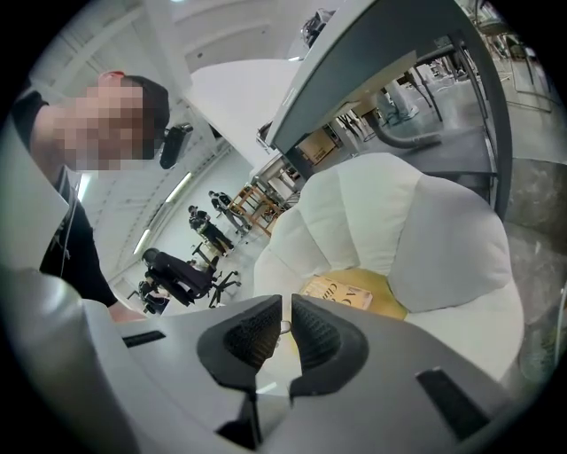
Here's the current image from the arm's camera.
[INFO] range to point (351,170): 0.34 m.
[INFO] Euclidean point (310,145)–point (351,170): 1.85 m.
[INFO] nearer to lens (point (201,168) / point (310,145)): Point (310,145).
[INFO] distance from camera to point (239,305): 0.08 m.
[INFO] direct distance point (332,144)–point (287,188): 1.05 m.
